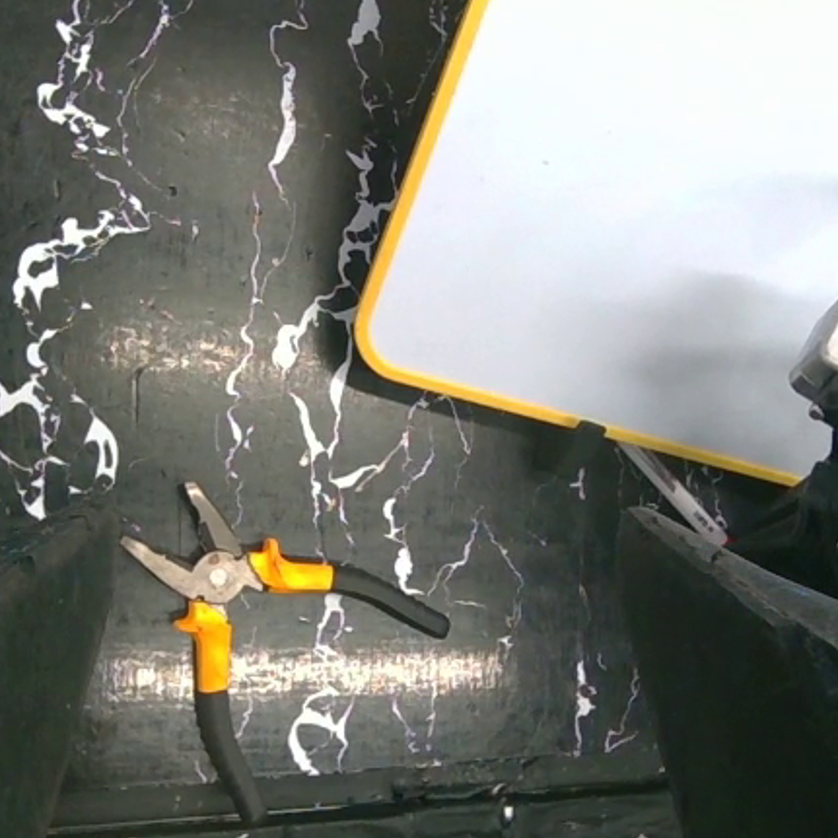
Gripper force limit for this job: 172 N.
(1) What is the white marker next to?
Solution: It is next to the bottom edge of the whiteboard.
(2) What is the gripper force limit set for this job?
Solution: 172 N
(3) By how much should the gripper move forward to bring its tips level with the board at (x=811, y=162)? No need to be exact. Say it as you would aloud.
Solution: twenty-two centimetres
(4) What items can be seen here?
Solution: Pliers, a whiteboard, a marker, gripper jaws
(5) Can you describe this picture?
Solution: A pair of open pliers and a whiteboard lie on a black surface with white marble-like veins, with dark gripper jaws at the edges of the view.
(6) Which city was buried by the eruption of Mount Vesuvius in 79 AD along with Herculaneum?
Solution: Pompeii was buried by that eruption.
